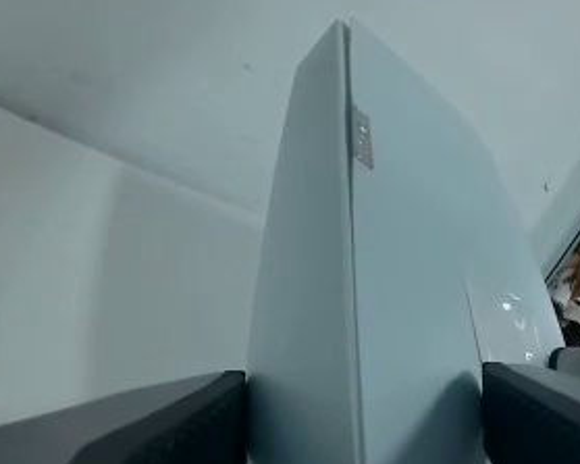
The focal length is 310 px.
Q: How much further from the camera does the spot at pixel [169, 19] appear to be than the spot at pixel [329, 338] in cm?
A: 31.5 cm
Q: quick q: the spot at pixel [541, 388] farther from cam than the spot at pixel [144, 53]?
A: no
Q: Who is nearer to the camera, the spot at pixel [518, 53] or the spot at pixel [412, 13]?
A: the spot at pixel [412, 13]
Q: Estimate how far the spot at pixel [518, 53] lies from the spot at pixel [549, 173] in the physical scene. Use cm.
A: 62.9 cm
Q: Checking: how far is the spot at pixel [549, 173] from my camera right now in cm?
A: 95.9 cm
